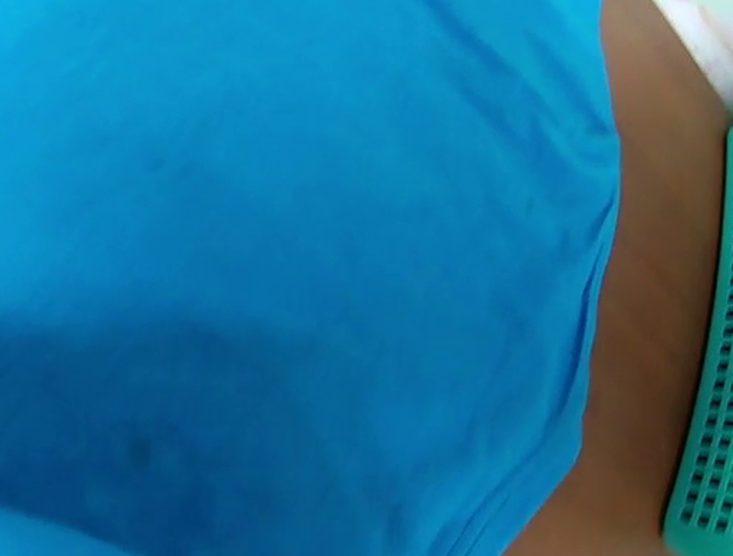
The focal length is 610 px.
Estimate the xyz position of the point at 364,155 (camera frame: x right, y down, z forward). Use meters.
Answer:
(0.000, -0.040, 0.194)

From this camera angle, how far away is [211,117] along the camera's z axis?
0.551ft

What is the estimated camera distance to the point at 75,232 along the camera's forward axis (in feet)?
0.48

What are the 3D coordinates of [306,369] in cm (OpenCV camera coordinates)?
(-1.8, 2.7, 17.9)

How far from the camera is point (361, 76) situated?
19.5cm

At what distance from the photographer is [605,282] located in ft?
0.87

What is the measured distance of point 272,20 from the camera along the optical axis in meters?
0.18

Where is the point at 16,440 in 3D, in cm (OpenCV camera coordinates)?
(-9.1, 4.0, 13.4)

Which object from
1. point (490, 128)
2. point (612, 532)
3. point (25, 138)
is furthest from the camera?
point (612, 532)

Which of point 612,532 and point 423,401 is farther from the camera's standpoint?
point 612,532

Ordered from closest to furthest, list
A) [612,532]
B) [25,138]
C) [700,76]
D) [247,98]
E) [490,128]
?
[25,138], [247,98], [490,128], [612,532], [700,76]

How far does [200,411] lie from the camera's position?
0.529ft

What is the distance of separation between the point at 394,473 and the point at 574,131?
0.16m

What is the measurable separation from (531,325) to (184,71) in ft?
0.50

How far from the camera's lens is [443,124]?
0.21 m

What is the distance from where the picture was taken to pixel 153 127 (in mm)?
159

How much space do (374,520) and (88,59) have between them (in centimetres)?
16.6

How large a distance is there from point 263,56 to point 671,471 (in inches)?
11.85

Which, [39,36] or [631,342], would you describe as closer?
[39,36]

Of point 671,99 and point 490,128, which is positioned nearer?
point 490,128

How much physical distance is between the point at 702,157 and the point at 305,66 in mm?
273

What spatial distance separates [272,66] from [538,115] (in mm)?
114

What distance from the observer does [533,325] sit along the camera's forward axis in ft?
0.74
